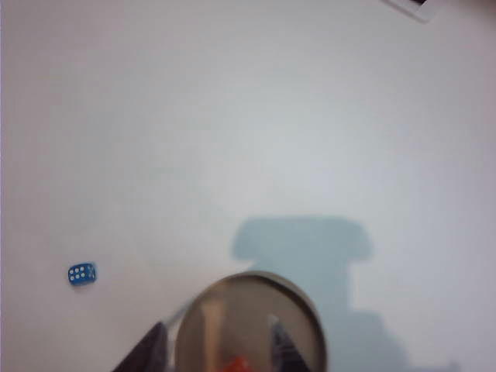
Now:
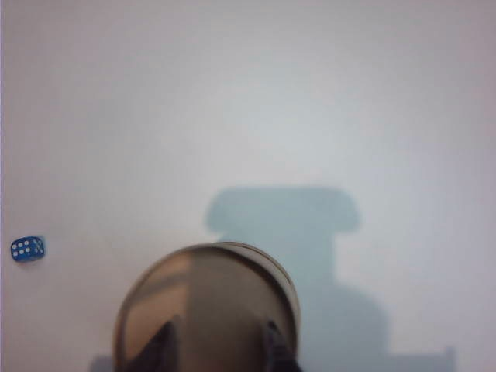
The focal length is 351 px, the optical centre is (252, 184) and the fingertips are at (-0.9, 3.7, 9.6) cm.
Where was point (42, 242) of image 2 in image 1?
[94, 268]
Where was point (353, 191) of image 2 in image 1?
[365, 224]
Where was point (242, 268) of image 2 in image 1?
[279, 295]
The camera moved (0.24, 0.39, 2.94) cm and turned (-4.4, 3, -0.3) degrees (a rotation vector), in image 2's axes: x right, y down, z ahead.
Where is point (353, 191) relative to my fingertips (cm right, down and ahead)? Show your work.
Same point in image 1: (365, 224)
Lens distortion: small
Corrected for the turn = (365, 224) rotated by (4.4, -3, 0.3) degrees = (344, 197)
Shift in x = 344 - 353 = -9 px, too small to triangulate
Estimated depth ≈ 20.7 cm
Right of the camera = (x - centre x) * depth / focal length = (353 - 252) * 20.7 / 351 = 6.0 cm
Down from the camera = (y - centre y) * depth / focal length = (191 - 184) * 20.7 / 351 = 0.4 cm
Offset = (right, down, depth) - fingertips = (6.0, 0.4, 20.7) - (-0.9, 3.7, 9.6) = (6.9, -3.3, 11.1) cm
Would the fingertips close on that exact spot? no
